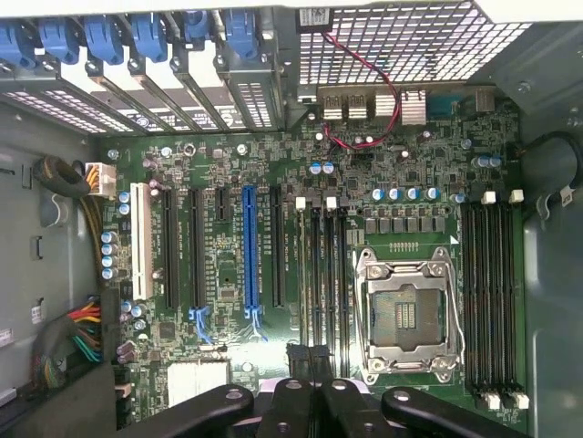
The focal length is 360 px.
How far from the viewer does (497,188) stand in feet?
0.88

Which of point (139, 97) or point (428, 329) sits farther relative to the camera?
point (428, 329)

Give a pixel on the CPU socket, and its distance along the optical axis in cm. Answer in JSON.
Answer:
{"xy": [404, 315], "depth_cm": 27.0}

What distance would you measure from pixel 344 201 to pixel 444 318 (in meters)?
0.12

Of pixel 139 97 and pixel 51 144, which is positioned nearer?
pixel 139 97

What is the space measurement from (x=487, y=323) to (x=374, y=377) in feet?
0.31

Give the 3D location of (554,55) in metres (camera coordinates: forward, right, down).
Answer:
(0.176, 0.130, -0.083)

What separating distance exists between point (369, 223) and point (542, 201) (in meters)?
0.12

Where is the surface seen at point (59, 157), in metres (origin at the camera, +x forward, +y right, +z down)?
(0.227, -0.148, -0.042)

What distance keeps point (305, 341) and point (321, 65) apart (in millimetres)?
192

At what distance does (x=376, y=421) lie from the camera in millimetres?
80

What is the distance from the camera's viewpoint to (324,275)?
10.69 inches

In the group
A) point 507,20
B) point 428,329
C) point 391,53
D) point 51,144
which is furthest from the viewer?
point 428,329

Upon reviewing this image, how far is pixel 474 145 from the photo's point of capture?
0.27 metres

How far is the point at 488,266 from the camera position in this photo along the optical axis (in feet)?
0.89

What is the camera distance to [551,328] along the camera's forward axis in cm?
24.7

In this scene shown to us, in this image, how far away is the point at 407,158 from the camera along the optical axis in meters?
0.27

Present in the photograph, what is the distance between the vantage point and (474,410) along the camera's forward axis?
0.891 feet
